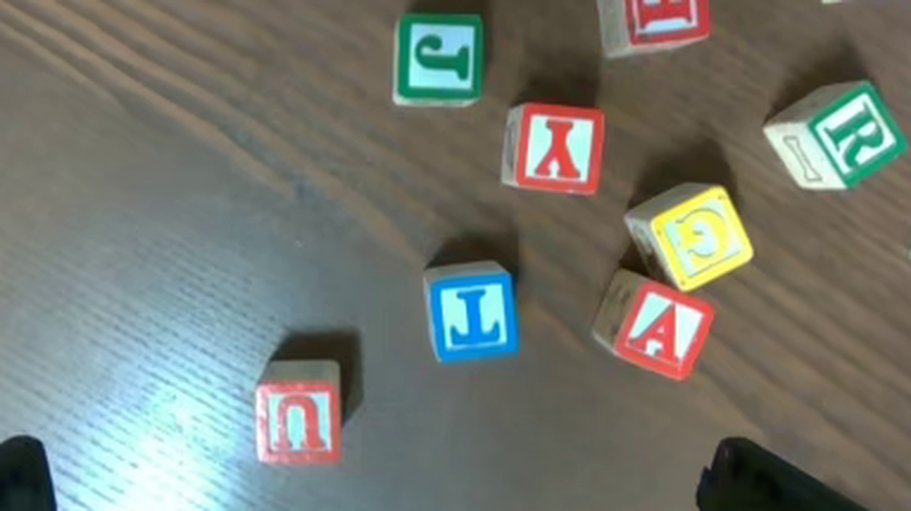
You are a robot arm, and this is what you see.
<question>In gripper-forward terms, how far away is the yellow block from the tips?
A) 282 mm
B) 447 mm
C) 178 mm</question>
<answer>C</answer>
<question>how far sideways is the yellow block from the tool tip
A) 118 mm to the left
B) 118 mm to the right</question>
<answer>B</answer>
